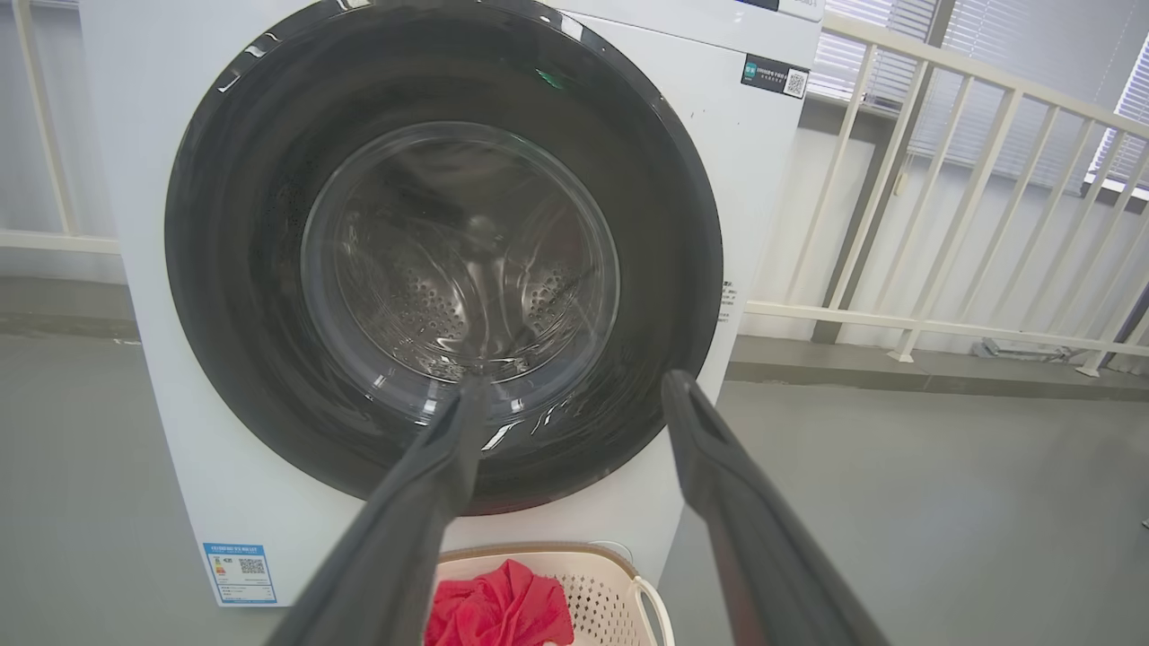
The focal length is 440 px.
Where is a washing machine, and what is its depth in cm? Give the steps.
Pixel: (444, 187)
Edges: (134, 302), (743, 302)
Size in the image = 743 - 134 = 609 px
True size: about 58.0 cm
Distance = focal length * true size / size in the image = 440 * 58.0 / 609 = 41.9 cm
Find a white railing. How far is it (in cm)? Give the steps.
Pixel: (919, 321)
Edges: (946, 333), (1017, 77)
Size in the image = sqrt((1017 - 946)^2 + (333 - 77)^2) = 266 px
True size: about 87.0 cm
Distance = focal length * true size / size in the image = 440 * 87.0 / 266 = 143.9 cm
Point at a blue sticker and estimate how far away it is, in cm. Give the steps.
Pixel: (237, 562)
Edges: (212, 573), (268, 573)
Size in the image = 268 - 212 = 56 px
True size: about 6.7 cm
Distance = focal length * true size / size in the image = 440 * 6.7 / 56 = 52.6 cm
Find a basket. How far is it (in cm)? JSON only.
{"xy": [604, 586], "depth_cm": 54.1}
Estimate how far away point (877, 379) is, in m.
1.461
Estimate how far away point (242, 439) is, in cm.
43.3
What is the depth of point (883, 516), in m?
0.849
